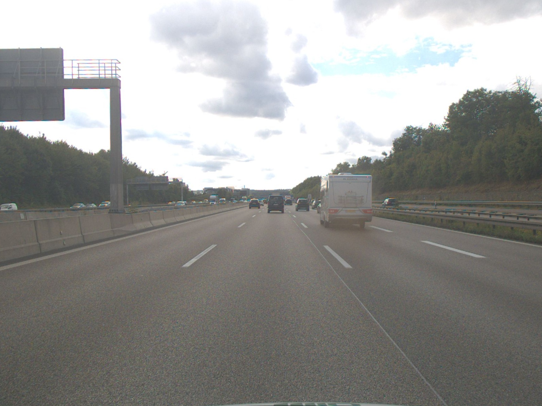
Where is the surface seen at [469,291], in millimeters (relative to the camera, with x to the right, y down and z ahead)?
(3285, 1393, 8968)

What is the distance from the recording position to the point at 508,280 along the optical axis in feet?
33.4

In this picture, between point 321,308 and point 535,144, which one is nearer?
point 321,308

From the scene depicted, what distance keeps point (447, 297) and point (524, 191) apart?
190 feet

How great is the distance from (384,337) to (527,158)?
65.7 meters

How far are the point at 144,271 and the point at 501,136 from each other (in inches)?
2814

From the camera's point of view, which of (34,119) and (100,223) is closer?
(100,223)

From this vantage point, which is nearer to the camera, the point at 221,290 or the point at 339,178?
the point at 221,290

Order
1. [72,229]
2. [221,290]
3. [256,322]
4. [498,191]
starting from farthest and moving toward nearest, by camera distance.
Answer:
[498,191]
[72,229]
[221,290]
[256,322]

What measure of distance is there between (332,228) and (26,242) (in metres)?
16.2

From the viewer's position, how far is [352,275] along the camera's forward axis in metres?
11.0

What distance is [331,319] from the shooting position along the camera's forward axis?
6.96 metres

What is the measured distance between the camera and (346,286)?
31.3 feet

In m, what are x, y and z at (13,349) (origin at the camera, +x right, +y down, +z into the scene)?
(-2.61, 1.41, 5.63)

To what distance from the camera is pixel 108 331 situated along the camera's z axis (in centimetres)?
633

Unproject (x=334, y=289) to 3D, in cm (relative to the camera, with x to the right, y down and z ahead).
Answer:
(108, 141, 932)

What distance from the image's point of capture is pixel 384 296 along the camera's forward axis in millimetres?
8541

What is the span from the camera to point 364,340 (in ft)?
19.4

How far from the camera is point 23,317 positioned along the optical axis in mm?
7130

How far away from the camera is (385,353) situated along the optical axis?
541 centimetres

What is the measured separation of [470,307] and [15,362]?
19.0 ft

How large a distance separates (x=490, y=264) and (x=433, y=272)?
6.94 ft

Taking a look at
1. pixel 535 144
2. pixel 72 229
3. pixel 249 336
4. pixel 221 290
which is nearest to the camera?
pixel 249 336
